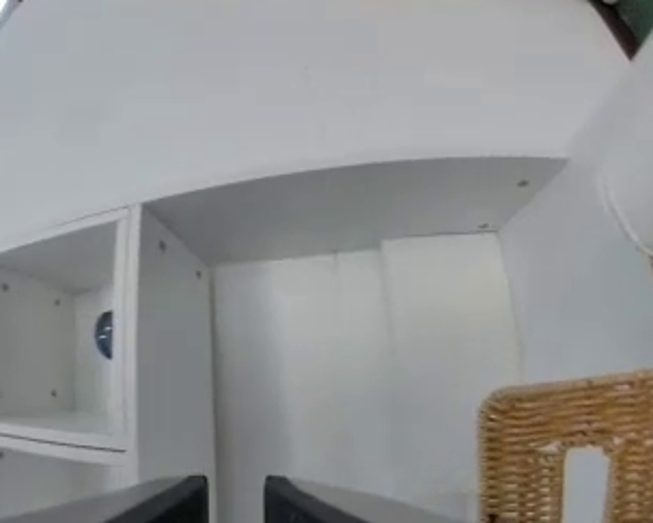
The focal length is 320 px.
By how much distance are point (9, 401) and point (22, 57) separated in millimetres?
1275

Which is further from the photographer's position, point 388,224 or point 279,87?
point 279,87

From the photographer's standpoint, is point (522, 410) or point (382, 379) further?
point (382, 379)

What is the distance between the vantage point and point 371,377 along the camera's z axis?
51.8 cm

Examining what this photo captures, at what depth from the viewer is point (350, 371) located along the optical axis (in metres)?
0.522

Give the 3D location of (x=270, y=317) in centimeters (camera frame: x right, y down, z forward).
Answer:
(-9.5, 9.6, 55.0)

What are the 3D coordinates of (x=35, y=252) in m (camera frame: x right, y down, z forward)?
(-0.419, -0.032, 0.361)

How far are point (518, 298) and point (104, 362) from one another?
738 mm

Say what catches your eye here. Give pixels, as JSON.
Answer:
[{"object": "wicker panel", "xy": [565, 437]}]

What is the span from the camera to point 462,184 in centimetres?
40.2

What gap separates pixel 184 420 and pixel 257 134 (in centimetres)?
53.3

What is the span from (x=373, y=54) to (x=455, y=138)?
26.0 cm

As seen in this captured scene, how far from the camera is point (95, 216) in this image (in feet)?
1.123

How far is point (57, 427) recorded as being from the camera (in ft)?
0.899

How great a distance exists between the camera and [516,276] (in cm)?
50.2

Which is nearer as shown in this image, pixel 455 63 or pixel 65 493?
pixel 65 493

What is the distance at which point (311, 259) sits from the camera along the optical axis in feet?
1.912

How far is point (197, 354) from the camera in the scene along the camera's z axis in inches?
17.91
